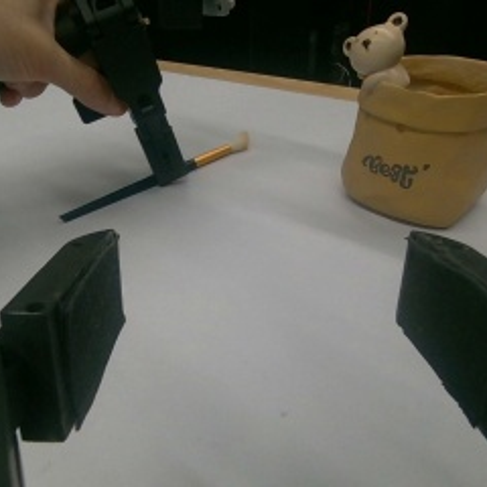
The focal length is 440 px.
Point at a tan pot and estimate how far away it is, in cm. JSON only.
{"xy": [419, 161], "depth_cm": 22.8}
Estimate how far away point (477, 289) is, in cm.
7.9
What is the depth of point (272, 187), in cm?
30.5
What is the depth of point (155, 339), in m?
0.202
